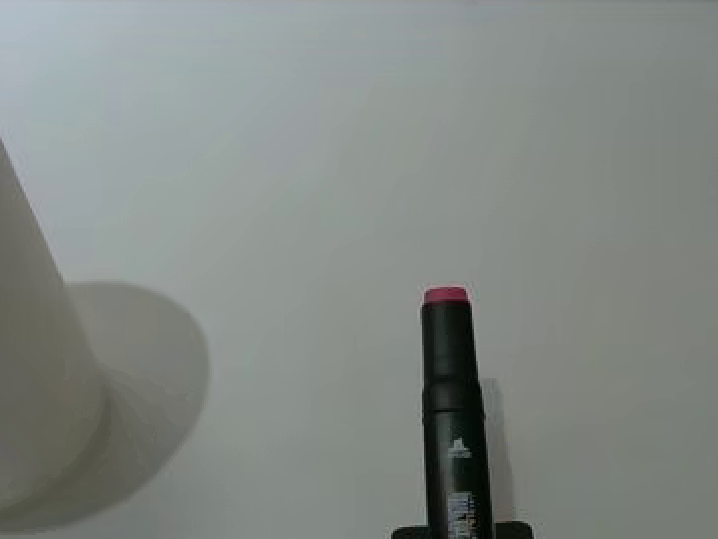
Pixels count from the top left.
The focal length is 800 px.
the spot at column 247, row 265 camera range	11.8 inches
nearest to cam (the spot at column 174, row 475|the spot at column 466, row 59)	the spot at column 174, row 475
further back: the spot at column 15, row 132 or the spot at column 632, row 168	the spot at column 15, row 132
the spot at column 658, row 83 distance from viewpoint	12.9 inches
